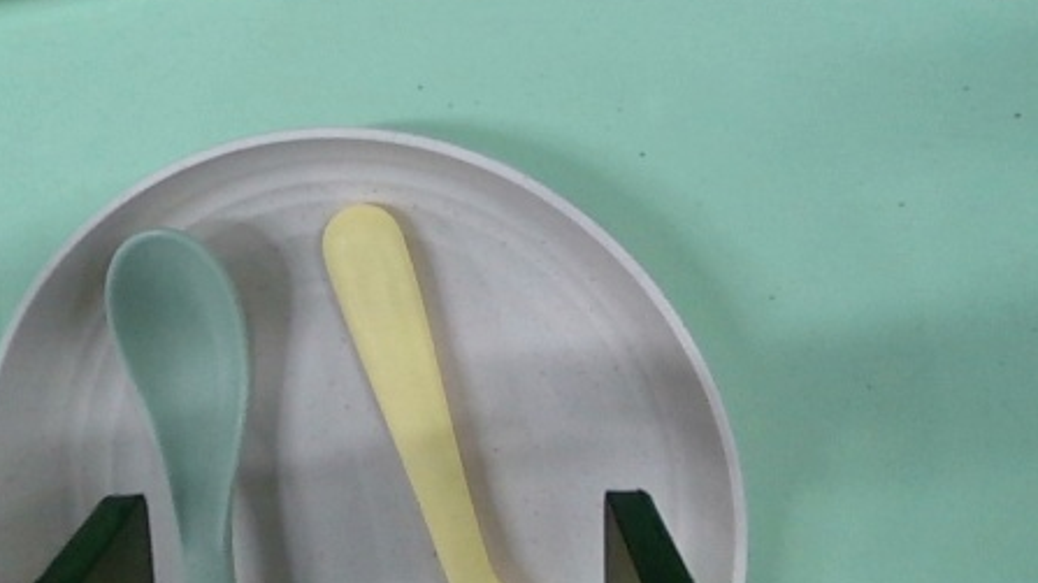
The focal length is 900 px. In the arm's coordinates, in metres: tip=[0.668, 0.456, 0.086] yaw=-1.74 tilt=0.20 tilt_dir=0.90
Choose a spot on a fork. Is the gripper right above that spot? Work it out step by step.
Fork: pixel (433, 454)
Spot straight below the gripper: (441, 416)
Offset right in the image ~ -0.002 m
Offset up in the image ~ -0.010 m
Image right, in the arm's axes = (cos(yaw), sin(yaw)) = (cos(-1.74), sin(-1.74)) = (-0.168, -0.986)
Image up, in the arm's axes = (-sin(yaw), cos(yaw)) = (0.986, -0.168)
Move = offset right * image right + offset up * image up = -0.002 * (-0.168, -0.986) + (-0.010) * (0.986, -0.168) = (-0.010, 0.004) m
New position = tip + move = (0.668, 0.456) + (-0.010, 0.004) = (0.658, 0.460) m
Distance to move = sqrt((-0.010)**2 + 0.004**2) = 0.011 m
Lined up (within 0.02 m)? 0.011 < 0.02, so yes
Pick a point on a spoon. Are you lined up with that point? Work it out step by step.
Spoon: pixel (189, 444)
Spot straight below the gripper: (441, 416)
Offset right in the image ~ -0.064 m
Offset up in the image ~ -0.006 m
Image right, in the arm's axes = (cos(yaw), sin(yaw)) = (cos(-1.74), sin(-1.74)) = (-0.168, -0.986)
Image up, in the arm's axes = (-sin(yaw), cos(yaw)) = (0.986, -0.168)
Move = offset right * image right + offset up * image up = -0.064 * (-0.168, -0.986) + (-0.006) * (0.986, -0.168) = (0.005, 0.064) m
New position = tip + move = (0.668, 0.456) + (0.005, 0.064) = (0.673, 0.520) m
Distance to move = sqrt(0.005**2 + 0.064**2) = 0.064 m
Lined up (within 0.02 m)? 0.064 >= 0.02, so no
